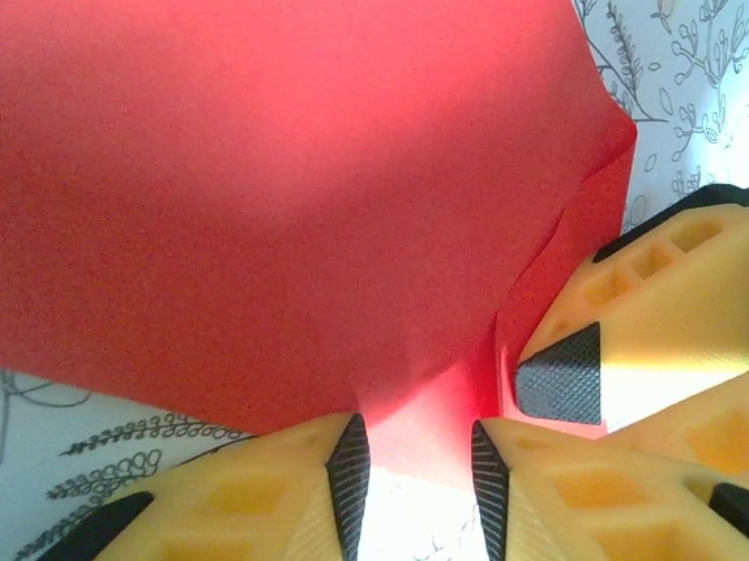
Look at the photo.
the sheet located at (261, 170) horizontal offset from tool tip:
Left by 24 millimeters
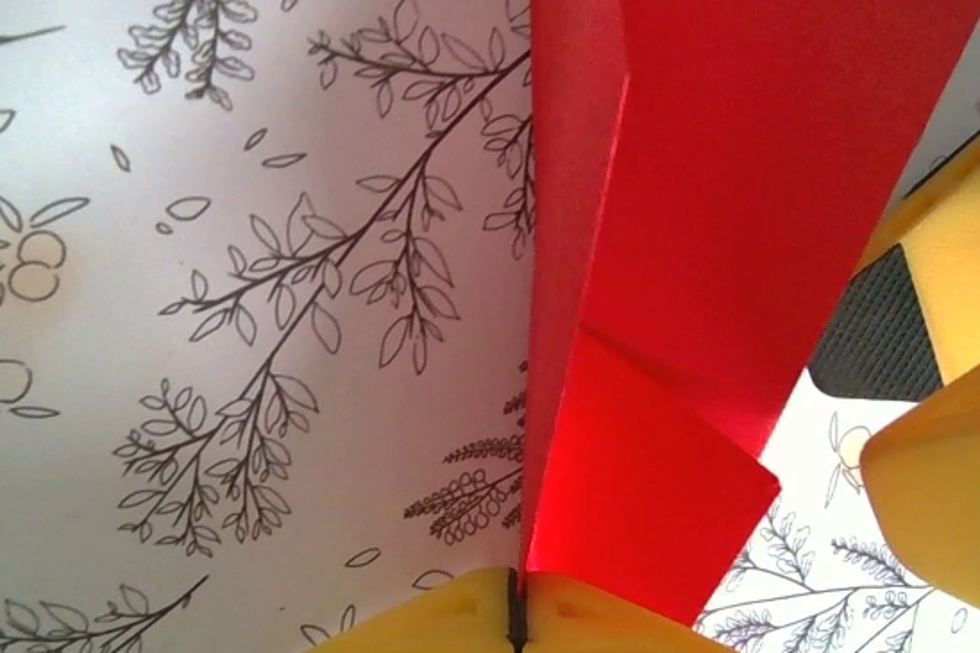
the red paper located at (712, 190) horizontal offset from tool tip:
Right by 32 millimeters
